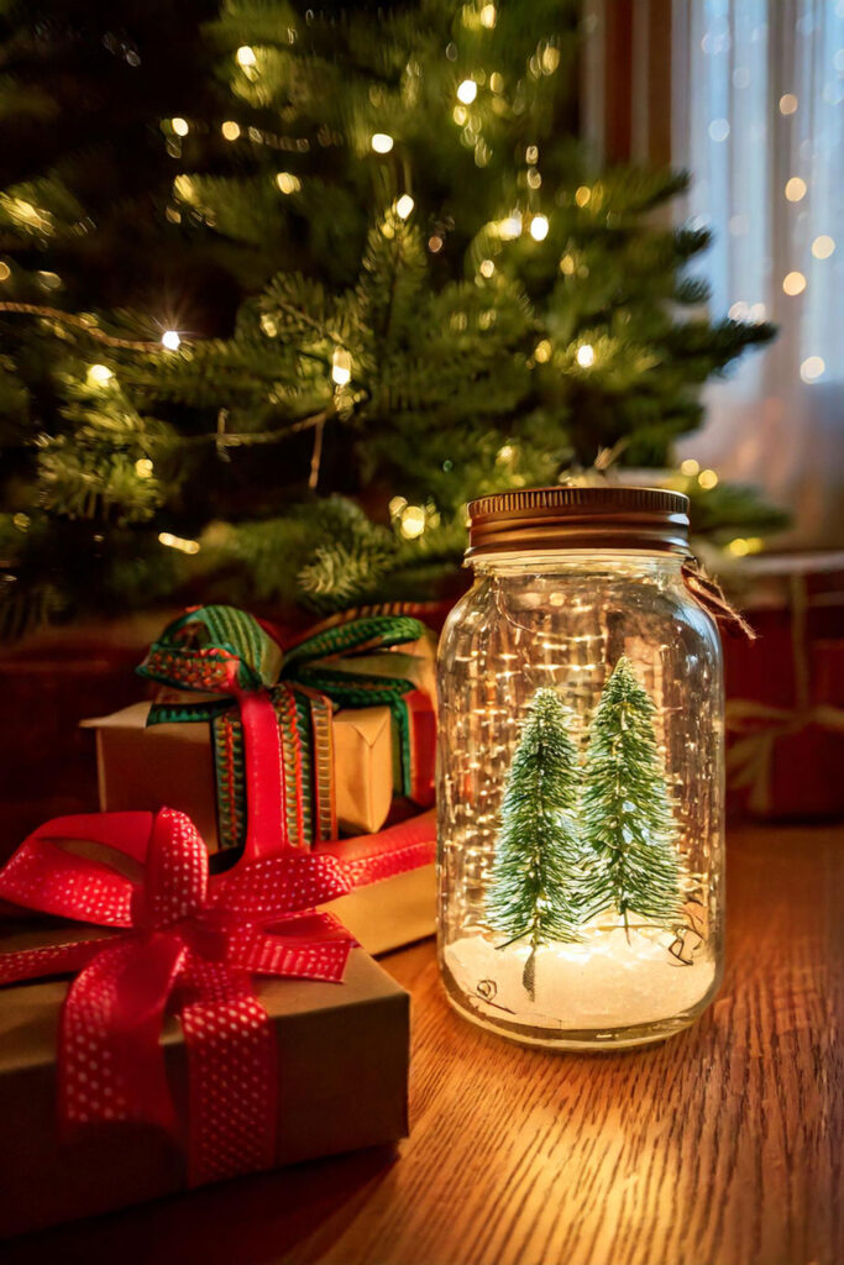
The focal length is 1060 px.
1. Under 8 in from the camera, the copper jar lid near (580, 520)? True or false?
False.
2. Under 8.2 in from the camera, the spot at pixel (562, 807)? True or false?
False.
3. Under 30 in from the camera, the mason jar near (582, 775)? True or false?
True.
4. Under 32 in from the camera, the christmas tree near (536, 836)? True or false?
True.
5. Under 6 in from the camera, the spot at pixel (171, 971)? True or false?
False.
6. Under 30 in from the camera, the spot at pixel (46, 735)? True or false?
True.
